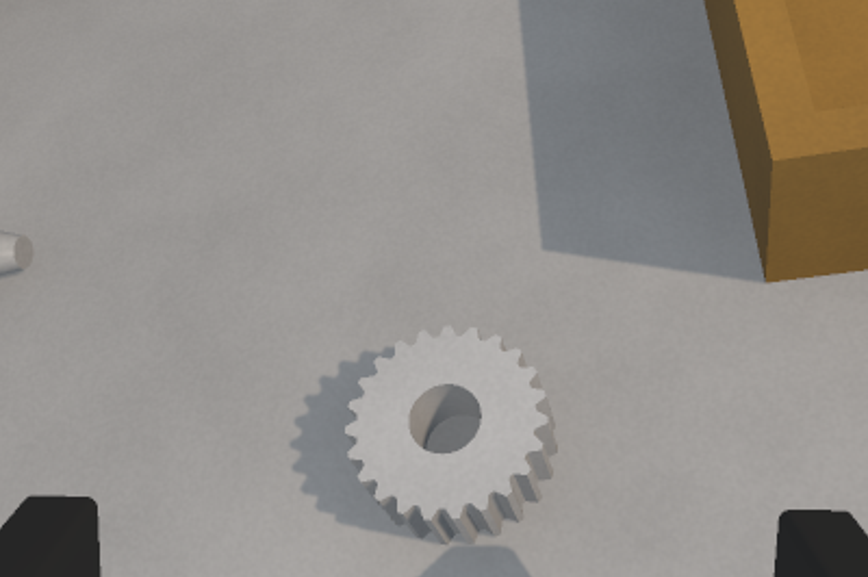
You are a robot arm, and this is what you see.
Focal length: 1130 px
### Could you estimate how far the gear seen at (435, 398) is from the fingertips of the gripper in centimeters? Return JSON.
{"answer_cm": 4.5}

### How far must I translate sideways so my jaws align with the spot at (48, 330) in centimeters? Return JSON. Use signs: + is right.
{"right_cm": -6.2}

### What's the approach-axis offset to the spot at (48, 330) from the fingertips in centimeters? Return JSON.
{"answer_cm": 7.4}

